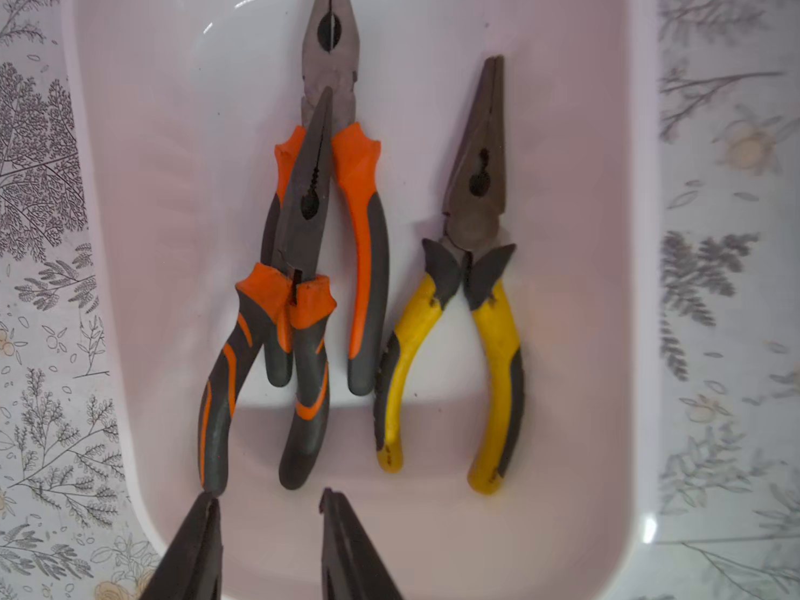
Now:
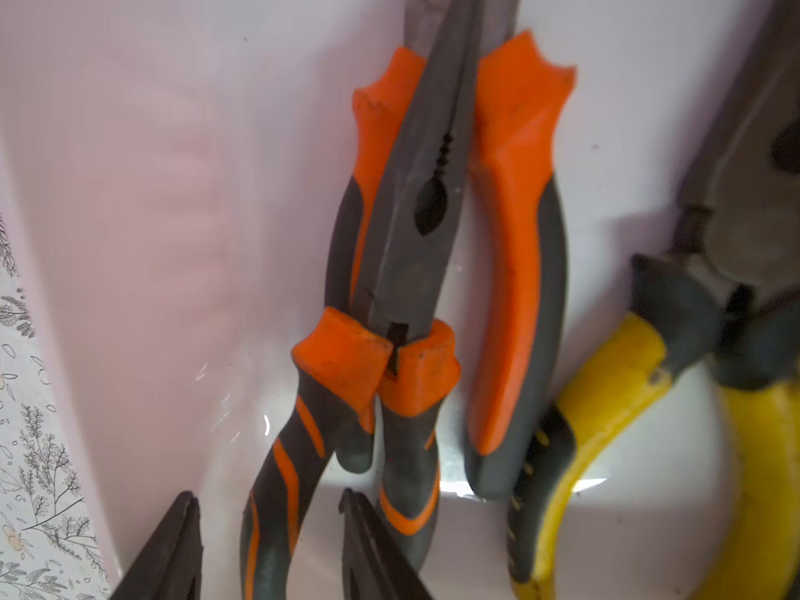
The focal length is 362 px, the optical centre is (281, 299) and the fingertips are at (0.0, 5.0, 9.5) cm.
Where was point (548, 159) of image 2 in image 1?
[372, 185]
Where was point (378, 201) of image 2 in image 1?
[284, 201]
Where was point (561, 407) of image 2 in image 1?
[394, 330]
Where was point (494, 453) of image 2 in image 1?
[357, 356]
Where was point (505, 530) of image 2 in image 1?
[372, 419]
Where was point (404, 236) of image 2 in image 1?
[297, 219]
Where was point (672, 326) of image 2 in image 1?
[437, 273]
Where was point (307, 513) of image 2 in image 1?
[240, 385]
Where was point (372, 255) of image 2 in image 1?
[281, 229]
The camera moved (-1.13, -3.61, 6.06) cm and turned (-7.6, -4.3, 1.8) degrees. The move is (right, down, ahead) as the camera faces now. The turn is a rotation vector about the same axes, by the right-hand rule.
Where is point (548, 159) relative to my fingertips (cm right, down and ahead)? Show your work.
In image 1: (372, 185)
Lens distortion: small
With the camera's turn undone = (372, 185) rotated by (7.6, 4.3, -1.8) degrees = (403, 123)
Shift in x = 403 - 548 = -145 px
Pixels from centre = 403 - 281 = 122 px
Depth = (focal length × move right - pixels from centre × move ahead) / shift = (362 × (-1.13) - 122 × 6.06) / (-145) = (-409.06 - 739.32) / (-145) = -1148.38 / (-145) = 7.9 cm
Right of the camera ≈ 5.9 cm
Down from the camera ≈ -2.9 cm
Offset = (right, down, depth) - fingertips = (5.9, -2.9, 7.9) - (0.0, 5.0, 9.5) = (5.9, -7.9, -1.6) cm
Between the fingers? no
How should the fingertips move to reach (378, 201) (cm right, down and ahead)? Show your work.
In image 1: (284, 201)
Lens distortion: small
With the camera's turn undone = (284, 201) rotated by (7.6, 4.3, -1.8) degrees = (308, 146)
Shift in x = 308 - 378 = -70 px
Pixels from centre = 308 - 281 = 27 px
Depth = (focal length × move right - pixels from centre × move ahead) / shift = (362 × (-1.13) - 27 × 6.06) / (-70) = (-409.06 - 163.62) / (-70) = -572.68 / (-70) = 8.2 cm
Right of the camera = (x - centre x) × depth / focal length = (378 - 281) × 8.2 / 362 = 2.2 cm
Down from the camera = (y - centre y) × depth / focal length = (201 - 299) × 8.2 / 362 = -2.2 cm
Offset = (right, down, depth) - fingertips = (2.2, -2.2, 8.2) - (0.0, 5.0, 9.5) = (2.2, -7.2, -1.3) cm
Between the fingers? no
